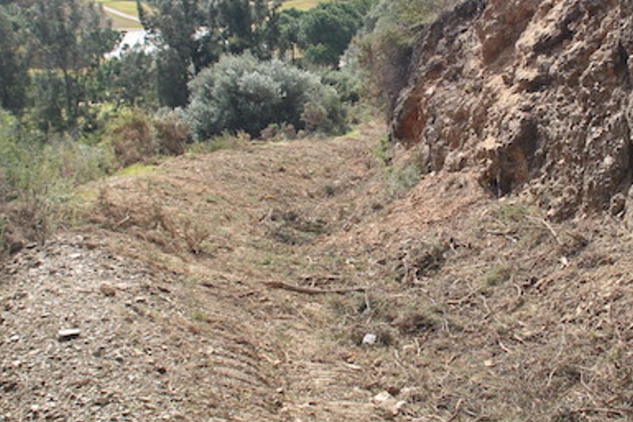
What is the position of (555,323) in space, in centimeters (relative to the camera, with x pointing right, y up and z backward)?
(189, -90, -637)

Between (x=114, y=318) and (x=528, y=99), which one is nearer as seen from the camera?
(x=114, y=318)

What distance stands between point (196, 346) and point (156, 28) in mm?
26572

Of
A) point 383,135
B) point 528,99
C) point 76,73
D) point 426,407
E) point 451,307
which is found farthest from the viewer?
point 76,73

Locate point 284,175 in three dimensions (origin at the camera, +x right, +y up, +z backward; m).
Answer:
(-0.49, 0.59, -13.55)

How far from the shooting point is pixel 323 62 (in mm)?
37786

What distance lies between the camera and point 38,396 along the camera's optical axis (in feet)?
19.0

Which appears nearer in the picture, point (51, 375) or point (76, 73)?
point (51, 375)

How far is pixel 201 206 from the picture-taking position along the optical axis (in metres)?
10.9

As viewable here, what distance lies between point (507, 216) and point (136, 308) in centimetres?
380

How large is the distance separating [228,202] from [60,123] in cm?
2303

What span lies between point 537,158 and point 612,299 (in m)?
2.79

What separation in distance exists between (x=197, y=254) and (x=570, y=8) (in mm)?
4933

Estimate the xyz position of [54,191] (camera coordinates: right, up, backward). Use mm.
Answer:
(-2783, 226, -9351)

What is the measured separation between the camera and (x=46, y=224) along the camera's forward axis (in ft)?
28.6

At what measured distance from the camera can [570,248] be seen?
23.5 ft

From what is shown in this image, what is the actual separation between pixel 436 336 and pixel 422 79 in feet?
22.6

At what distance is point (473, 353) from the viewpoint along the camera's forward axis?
645 centimetres

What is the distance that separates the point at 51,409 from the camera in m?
5.58

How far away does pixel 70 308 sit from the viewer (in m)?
6.94

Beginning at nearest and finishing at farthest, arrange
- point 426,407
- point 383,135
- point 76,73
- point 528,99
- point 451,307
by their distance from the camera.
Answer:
point 426,407 → point 451,307 → point 528,99 → point 383,135 → point 76,73

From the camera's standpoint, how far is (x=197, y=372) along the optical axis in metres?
5.99

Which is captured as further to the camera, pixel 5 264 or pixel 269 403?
pixel 5 264
